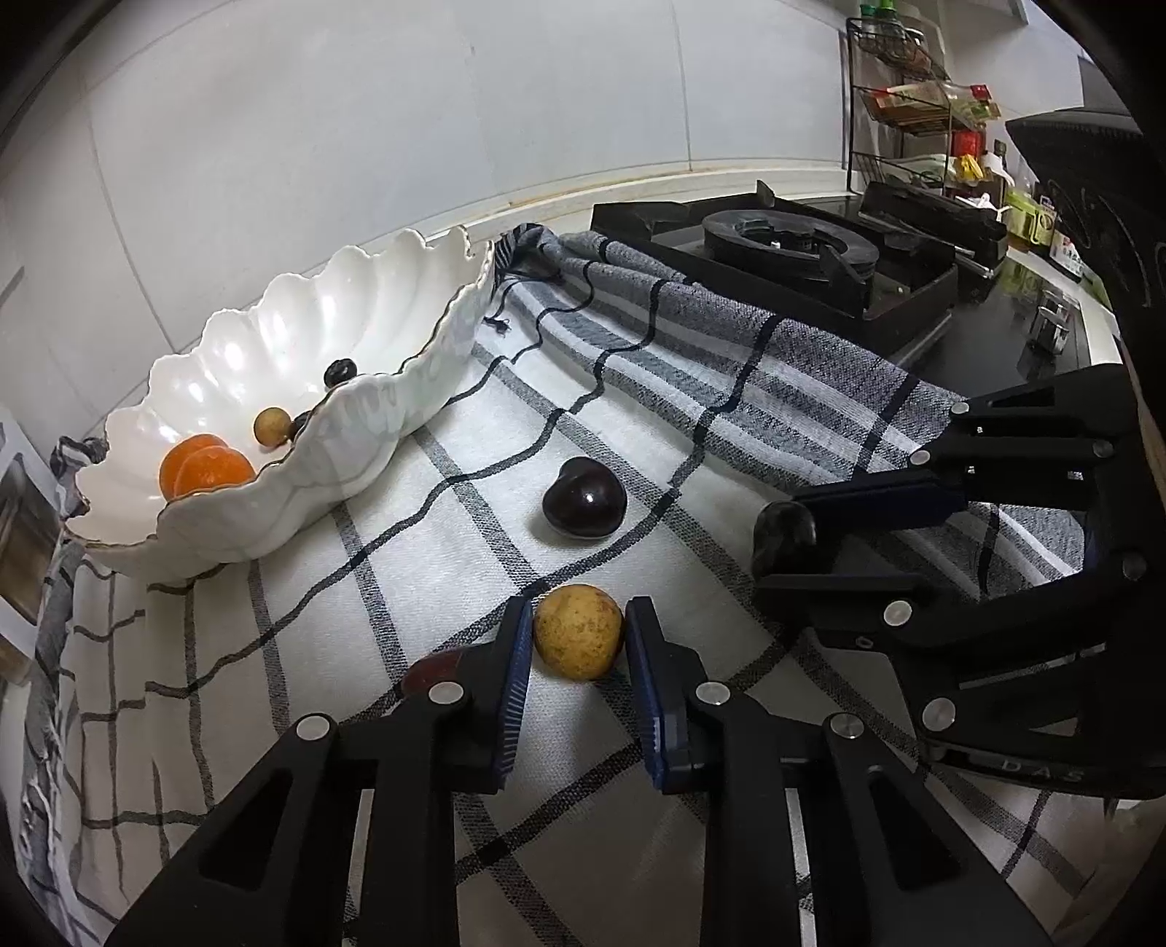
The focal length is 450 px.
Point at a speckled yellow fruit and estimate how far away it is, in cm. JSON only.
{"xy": [576, 619], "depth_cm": 11.1}
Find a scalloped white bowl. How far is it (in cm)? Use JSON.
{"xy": [402, 310], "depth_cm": 27.1}
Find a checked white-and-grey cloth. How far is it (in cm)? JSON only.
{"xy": [718, 406], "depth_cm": 17.9}
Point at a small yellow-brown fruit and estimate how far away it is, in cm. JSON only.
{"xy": [273, 422], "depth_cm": 20.0}
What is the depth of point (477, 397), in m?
0.218
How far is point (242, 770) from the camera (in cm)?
10.2
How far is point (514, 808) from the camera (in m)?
0.098
